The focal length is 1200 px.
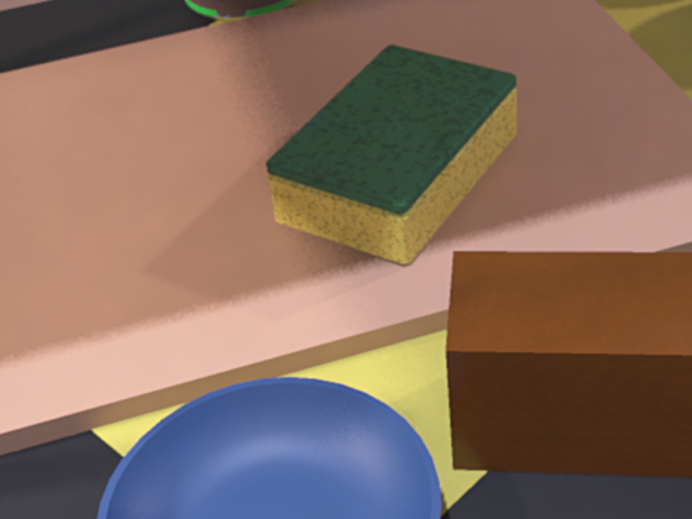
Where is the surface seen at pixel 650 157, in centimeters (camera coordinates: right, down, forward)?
(13.5, -4.5, 52.7)

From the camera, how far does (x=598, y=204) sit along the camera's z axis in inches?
19.93

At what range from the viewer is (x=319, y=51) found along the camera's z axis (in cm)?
62.1

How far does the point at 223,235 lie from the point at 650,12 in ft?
0.91

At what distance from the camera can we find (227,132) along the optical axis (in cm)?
57.3

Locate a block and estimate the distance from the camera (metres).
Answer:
(630,363), 0.377 metres

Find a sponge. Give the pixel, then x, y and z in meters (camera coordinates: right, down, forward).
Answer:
(393, 152), at (0.020, -0.044, 0.493)

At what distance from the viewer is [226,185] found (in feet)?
1.78

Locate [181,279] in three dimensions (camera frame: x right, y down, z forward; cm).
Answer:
(-6.8, 0.8, 49.6)

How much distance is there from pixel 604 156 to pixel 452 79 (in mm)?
76

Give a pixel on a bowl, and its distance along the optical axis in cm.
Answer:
(271,501), 41.5 cm

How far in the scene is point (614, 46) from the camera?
1.961 feet

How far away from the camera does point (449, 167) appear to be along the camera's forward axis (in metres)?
0.49

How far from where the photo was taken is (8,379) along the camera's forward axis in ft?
1.52

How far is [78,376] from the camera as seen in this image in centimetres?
46.0

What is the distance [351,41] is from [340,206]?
16.8 centimetres

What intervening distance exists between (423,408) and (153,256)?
0.457ft
